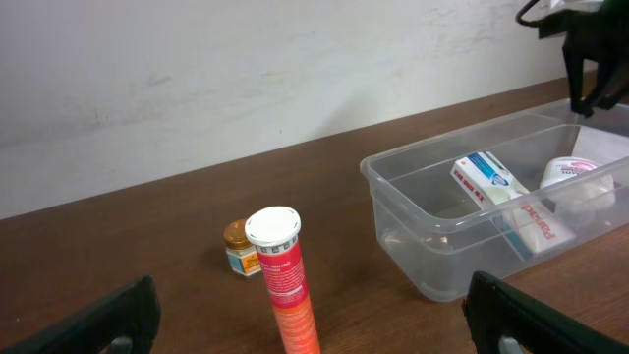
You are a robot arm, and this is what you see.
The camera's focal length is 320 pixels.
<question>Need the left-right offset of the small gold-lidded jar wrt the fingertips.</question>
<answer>left: 7.8 cm</answer>
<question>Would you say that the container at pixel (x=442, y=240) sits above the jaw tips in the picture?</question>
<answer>yes</answer>
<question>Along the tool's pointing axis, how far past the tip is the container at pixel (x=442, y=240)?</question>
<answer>12.8 cm</answer>
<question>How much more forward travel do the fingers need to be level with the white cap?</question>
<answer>8.1 cm</answer>
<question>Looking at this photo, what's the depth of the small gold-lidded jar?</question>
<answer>33.0 cm</answer>
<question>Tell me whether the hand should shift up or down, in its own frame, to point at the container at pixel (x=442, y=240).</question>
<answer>down</answer>
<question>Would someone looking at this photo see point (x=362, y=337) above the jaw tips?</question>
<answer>no</answer>
